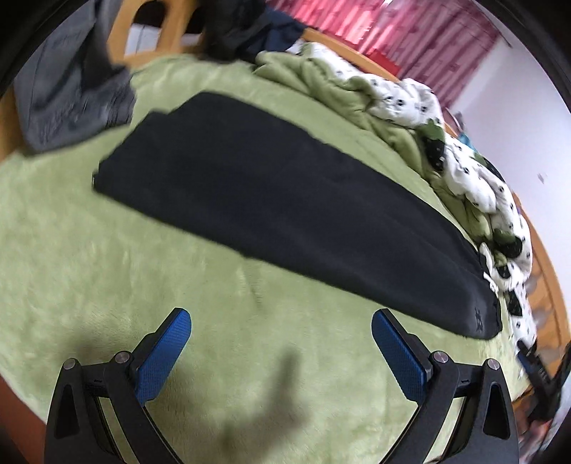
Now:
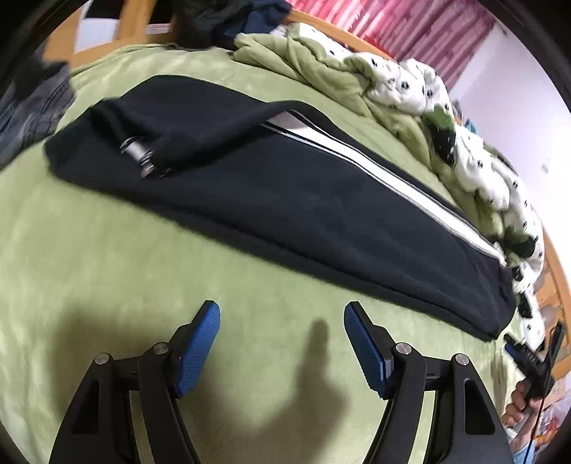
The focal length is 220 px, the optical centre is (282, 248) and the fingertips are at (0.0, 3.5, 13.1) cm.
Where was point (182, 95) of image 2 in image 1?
[223, 113]
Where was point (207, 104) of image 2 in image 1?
[242, 125]
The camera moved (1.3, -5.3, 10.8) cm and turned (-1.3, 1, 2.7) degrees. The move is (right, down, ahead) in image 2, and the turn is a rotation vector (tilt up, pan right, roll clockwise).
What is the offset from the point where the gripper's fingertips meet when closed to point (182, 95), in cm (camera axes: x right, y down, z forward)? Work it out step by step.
Match in image 1: (223, 113)
Lens distortion: too large to triangulate
Estimated depth ~ 20.0 cm
Right of the camera ~ -12.4 cm
Down from the camera ~ -18.8 cm
From the fingertips = (right, down, depth) - fingertips = (-12.4, -18.8, 20.0) - (0.0, 3.5, 13.1) = (-12.4, -22.3, 6.9) cm
Between the fingers? no
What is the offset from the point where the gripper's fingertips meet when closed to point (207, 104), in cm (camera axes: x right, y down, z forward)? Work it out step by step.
Match in image 1: (242, 125)
Lens distortion: too large to triangulate
Estimated depth ~ 20.5 cm
Right of the camera ~ -8.8 cm
Down from the camera ~ -16.8 cm
From the fingertips = (right, down, depth) - fingertips = (-8.8, -16.8, 20.5) - (0.0, 3.5, 13.1) = (-8.8, -20.3, 7.4) cm
Between the fingers? no
